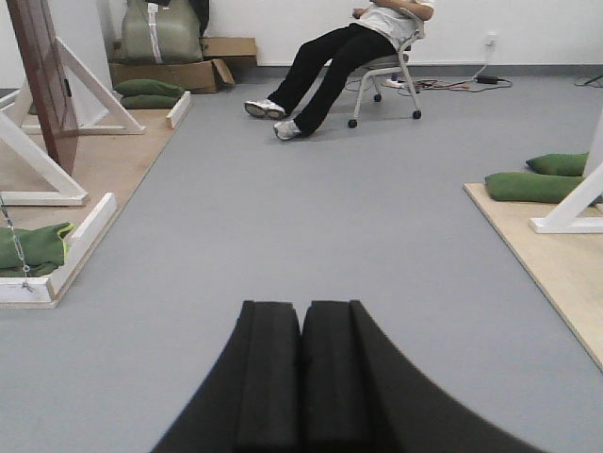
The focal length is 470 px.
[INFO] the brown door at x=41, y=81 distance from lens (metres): 1.99
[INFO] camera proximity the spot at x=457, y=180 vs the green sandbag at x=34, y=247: green sandbag at x=34, y=247
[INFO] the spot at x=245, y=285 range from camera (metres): 1.58
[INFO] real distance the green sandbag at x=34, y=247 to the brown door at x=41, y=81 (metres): 0.87
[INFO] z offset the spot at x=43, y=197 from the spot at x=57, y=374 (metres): 0.80
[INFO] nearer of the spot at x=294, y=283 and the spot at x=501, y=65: spot at x=294, y=283
